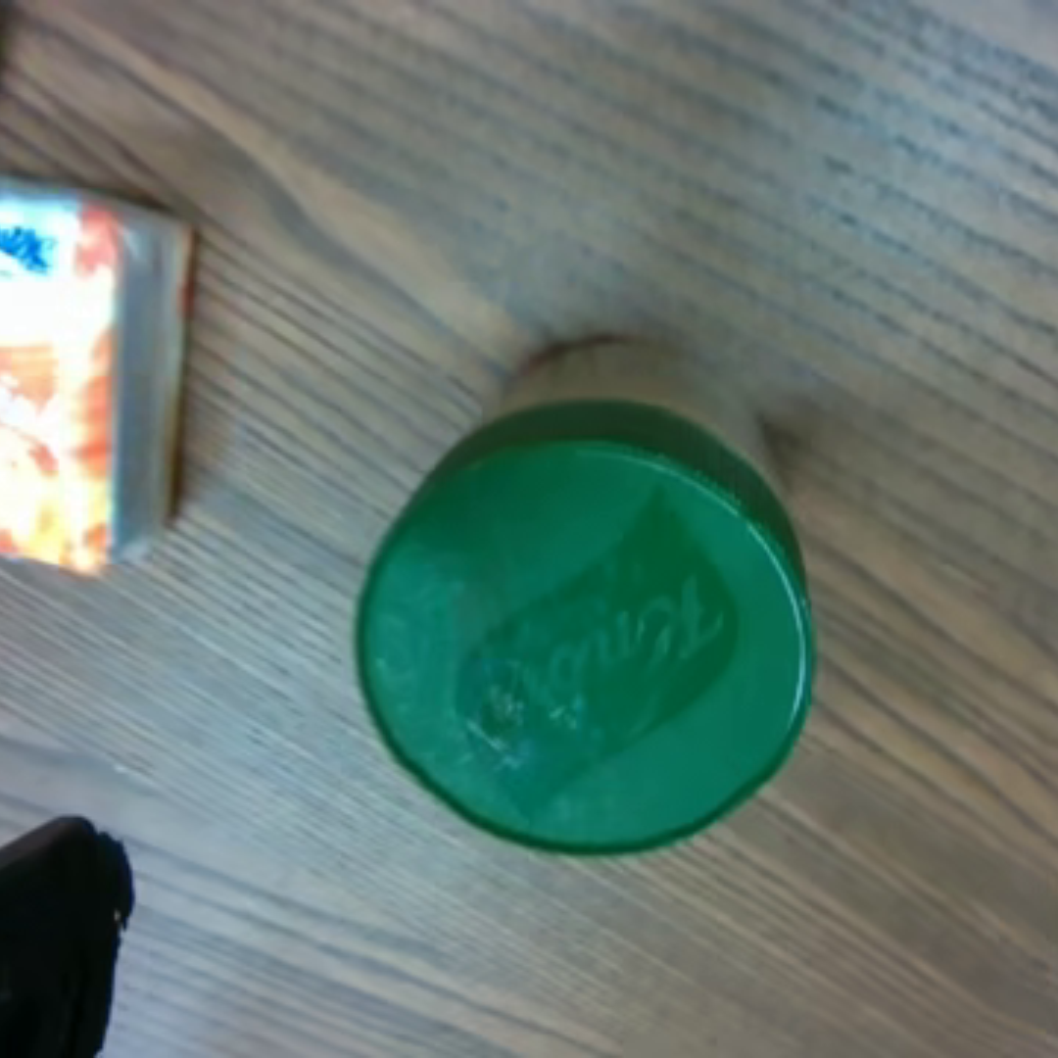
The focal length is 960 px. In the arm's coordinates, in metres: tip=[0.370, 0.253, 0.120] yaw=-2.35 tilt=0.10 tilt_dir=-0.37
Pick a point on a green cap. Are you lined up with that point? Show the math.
Green cap: pixel (586, 615)
Spot straight below the gripper: (626, 684)
Offset right in the image ≈ -0.006 m
Offset up in the image ≈ 0.010 m
Image right, in the arm's axes = (cos(yaw), sin(yaw)) = (cos(-2.35), sin(-2.35)) = (-0.703, -0.711)
Image up, in the arm's axes = (-sin(yaw), cos(yaw)) = (0.711, -0.703)
Move = offset right · image right + offset up · image up = -0.006 · (-0.703, -0.711) + 0.010 · (0.711, -0.703) = (0.011, -0.003) m
Goal = tip + move = (0.370, 0.253) + (0.011, -0.003) = (0.381, 0.250) m
Length of the move = √(0.011² + (-0.003)²) = 0.011 m
Lined up (within 0.02 m)? 0.011 < 0.02, so yes
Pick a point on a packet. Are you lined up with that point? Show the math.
Packet: pixel (24, 274)
Spot straight below the gripper: (626, 684)
Offset right in the image ≈ -0.114 m
Offset up in the image ≈ 0.050 m
Image right, in the arm's axes = (cos(yaw), sin(yaw)) = (cos(-2.35), sin(-2.35)) = (-0.703, -0.711)
Image up, in the arm's axes = (-sin(yaw), cos(yaw)) = (0.711, -0.703)
Move = offset right · image right + offset up · image up = -0.114 · (-0.703, -0.711) + 0.050 · (0.711, -0.703) = (0.116, 0.046) m
Goal = tip + move = (0.370, 0.253) + (0.116, 0.046) = (0.486, 0.299) m
Length of the move = √(0.116² + 0.046²) = 0.125 m
Lined up (within 0.02 m)? 0.125 ≥ 0.02, so no
